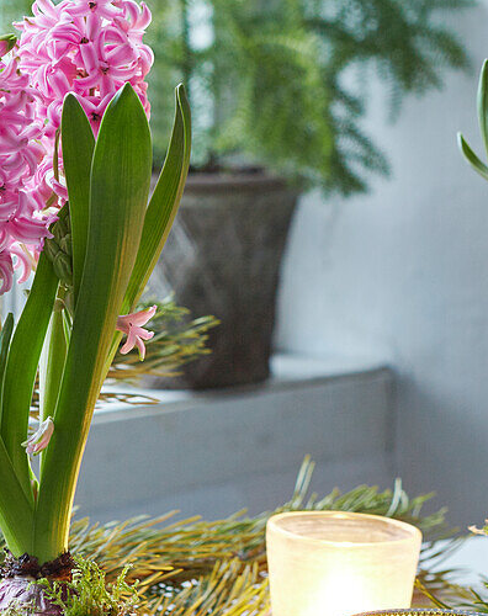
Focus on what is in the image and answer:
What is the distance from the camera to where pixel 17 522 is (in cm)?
55

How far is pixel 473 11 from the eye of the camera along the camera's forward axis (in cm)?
155

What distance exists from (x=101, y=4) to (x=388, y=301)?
3.89 ft

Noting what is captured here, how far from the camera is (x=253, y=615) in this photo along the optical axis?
72 cm

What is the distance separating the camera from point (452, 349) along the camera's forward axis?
163 centimetres

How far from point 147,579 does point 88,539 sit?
0.03 metres

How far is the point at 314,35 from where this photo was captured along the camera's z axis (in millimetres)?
1542

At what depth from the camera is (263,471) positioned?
5.15ft

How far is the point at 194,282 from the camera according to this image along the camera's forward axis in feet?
4.96

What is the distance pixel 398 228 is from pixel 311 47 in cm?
27

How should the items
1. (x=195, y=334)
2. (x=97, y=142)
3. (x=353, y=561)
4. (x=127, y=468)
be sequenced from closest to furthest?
(x=97, y=142) < (x=353, y=561) < (x=195, y=334) < (x=127, y=468)

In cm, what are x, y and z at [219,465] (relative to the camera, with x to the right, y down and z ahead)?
(-2, 16, 152)

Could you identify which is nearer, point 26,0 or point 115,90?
point 115,90

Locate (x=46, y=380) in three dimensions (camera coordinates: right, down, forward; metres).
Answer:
(-0.07, 0.03, 0.57)

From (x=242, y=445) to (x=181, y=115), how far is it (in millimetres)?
1015

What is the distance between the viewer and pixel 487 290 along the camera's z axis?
159cm

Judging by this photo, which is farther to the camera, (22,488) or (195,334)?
(195,334)

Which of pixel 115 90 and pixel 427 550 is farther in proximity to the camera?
pixel 427 550

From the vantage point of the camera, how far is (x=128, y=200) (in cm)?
51

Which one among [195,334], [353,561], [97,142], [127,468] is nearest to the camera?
[97,142]

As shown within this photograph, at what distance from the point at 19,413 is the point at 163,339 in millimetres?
252

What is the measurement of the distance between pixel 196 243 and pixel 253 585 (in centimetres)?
79

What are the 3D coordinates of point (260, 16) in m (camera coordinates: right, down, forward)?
(0.02, -0.30, 1.56)
